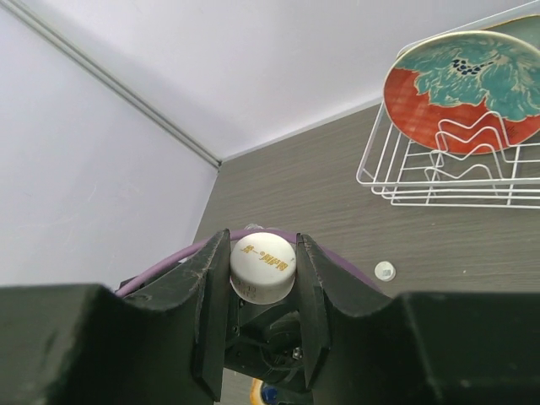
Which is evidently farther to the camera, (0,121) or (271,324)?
(0,121)

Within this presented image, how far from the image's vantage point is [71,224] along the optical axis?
81.3 cm

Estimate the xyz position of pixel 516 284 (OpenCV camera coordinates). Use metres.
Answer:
(0.310, 0.104, 0.412)

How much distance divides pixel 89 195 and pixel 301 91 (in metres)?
0.609

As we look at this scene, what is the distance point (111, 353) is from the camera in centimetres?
4.2

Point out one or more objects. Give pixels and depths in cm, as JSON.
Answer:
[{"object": "white cap", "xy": [262, 269], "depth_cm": 13.5}]

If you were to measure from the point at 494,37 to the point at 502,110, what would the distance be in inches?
4.64

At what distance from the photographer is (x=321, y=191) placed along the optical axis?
730 mm

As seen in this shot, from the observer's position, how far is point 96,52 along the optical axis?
34.74 inches

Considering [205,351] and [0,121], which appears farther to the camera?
[0,121]

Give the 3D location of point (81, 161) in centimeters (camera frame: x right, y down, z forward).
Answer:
(-49.5, -10.6, 85.5)

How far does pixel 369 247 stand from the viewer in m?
0.578

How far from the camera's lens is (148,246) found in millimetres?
953

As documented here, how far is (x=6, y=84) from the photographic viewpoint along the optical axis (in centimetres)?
76.1

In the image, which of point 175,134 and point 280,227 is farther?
point 175,134

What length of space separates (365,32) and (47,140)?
0.777 metres

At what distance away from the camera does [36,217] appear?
0.762 metres
